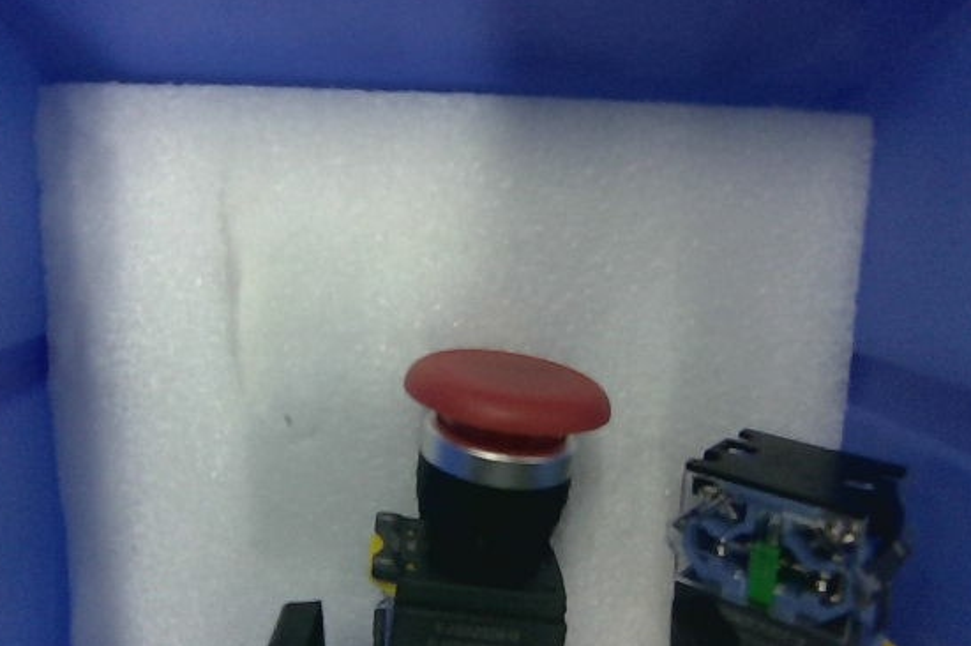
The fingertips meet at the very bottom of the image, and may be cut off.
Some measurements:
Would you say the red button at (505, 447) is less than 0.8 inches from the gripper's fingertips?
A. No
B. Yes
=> A
